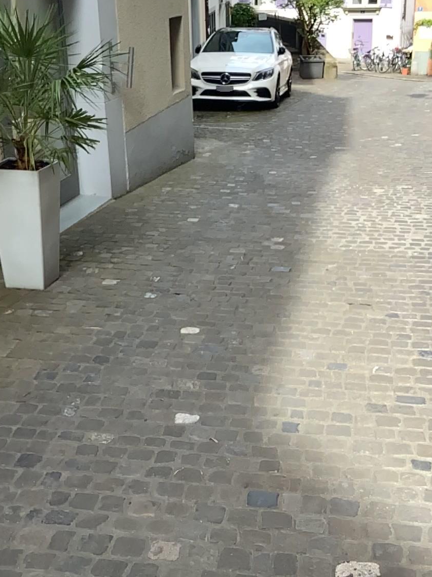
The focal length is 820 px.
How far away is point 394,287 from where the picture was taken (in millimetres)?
4598

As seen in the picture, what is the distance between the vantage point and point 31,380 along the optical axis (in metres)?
3.51

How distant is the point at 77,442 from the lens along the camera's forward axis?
302 cm

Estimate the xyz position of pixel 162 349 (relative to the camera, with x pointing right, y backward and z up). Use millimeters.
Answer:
(-248, -3831, -282)

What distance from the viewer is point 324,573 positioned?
2.34 meters

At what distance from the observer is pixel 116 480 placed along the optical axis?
109 inches

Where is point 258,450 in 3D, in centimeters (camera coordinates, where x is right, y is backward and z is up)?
(15, -297, -58)

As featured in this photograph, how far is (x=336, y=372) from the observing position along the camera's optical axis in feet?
11.8

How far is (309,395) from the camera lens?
3.38 meters

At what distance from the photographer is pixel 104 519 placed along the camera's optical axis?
257cm

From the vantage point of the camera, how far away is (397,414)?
10.5 ft
